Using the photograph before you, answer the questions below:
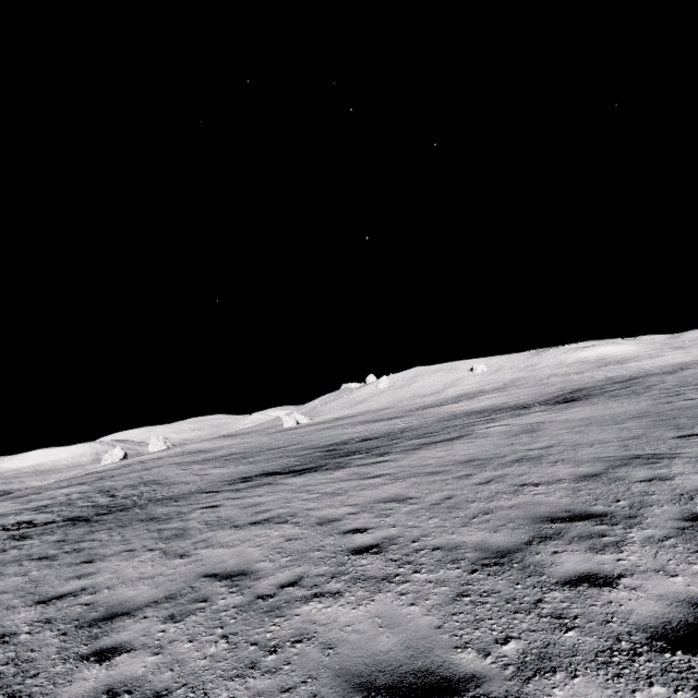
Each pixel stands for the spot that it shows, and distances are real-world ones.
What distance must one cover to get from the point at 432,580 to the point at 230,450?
41.8 metres

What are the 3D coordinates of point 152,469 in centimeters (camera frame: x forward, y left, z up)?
(3544, 1999, -1224)

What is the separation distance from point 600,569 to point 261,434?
63894 mm

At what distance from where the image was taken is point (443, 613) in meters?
3.83

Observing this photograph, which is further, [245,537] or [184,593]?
[245,537]

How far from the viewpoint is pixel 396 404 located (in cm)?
6962

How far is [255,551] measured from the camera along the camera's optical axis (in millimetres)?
6883

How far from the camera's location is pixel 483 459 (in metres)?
11.2

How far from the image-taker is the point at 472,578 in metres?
4.42

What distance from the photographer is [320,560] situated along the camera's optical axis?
588cm

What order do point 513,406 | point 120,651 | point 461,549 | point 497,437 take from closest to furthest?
point 120,651 → point 461,549 → point 497,437 → point 513,406

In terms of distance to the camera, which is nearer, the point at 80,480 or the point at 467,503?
the point at 467,503

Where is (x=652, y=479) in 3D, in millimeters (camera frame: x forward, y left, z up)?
(6656, -5793, -2486)

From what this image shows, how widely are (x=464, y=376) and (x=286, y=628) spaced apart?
80318 mm

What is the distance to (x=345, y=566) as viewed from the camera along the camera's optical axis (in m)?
5.45

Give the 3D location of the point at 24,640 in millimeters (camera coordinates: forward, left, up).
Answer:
(4961, 4612, -4147)

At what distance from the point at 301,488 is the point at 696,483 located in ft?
33.7

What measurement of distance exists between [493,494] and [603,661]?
16.1ft

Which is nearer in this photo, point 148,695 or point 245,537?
point 148,695

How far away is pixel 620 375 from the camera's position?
4175cm

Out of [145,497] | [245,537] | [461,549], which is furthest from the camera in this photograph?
[145,497]

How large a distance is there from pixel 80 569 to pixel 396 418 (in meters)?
36.6

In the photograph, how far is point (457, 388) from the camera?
70125 mm
